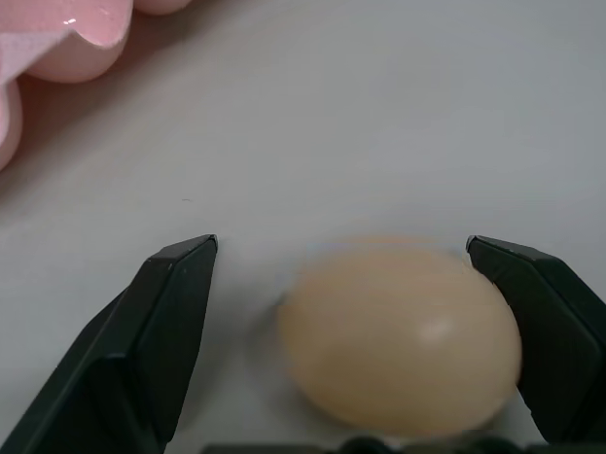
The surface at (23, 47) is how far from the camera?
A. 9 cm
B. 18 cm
A. 9 cm
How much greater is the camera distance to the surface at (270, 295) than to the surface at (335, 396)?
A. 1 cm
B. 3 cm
B. 3 cm
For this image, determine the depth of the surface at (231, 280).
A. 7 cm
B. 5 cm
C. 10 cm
C. 10 cm
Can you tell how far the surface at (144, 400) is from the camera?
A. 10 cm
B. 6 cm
B. 6 cm
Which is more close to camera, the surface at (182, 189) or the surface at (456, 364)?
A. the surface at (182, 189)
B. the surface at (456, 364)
B. the surface at (456, 364)
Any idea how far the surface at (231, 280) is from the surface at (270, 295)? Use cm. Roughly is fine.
1 cm
